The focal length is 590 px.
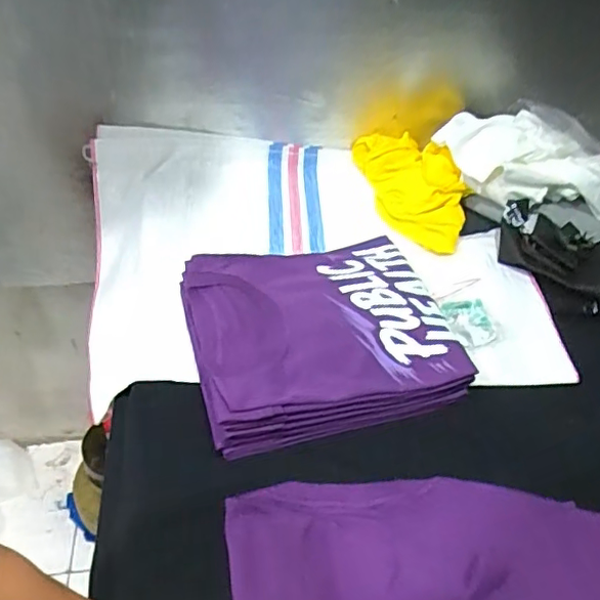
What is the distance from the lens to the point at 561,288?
2.977ft

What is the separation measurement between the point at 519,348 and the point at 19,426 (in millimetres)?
1274

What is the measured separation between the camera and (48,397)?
147.6 cm

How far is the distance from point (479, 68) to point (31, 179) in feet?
2.836

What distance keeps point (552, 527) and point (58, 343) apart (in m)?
1.116

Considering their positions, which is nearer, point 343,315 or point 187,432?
point 187,432

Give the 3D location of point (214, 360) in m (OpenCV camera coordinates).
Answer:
(-0.101, 0.072, 0.694)

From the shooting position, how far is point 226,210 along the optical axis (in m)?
1.121

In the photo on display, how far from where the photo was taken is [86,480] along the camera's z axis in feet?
4.158

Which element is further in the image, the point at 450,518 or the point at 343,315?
the point at 343,315

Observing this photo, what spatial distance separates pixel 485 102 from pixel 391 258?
0.470m

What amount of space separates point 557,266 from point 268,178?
0.546 metres

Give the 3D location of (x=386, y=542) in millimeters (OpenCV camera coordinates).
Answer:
(91, 255, 619)

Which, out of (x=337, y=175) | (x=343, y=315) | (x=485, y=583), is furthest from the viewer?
(x=337, y=175)

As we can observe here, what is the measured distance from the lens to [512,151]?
3.160ft

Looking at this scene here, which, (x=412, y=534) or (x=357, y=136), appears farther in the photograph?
(x=357, y=136)

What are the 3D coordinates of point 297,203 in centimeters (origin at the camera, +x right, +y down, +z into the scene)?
(-0.5, -17.6, 107.0)

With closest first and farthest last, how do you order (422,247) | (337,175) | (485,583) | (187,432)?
(485,583), (187,432), (422,247), (337,175)

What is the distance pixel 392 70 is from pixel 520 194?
0.337 meters

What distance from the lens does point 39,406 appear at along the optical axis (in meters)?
1.493

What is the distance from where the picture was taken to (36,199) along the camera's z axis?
1130mm

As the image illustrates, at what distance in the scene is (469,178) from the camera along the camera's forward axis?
38.58 inches

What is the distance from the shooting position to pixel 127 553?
612 mm
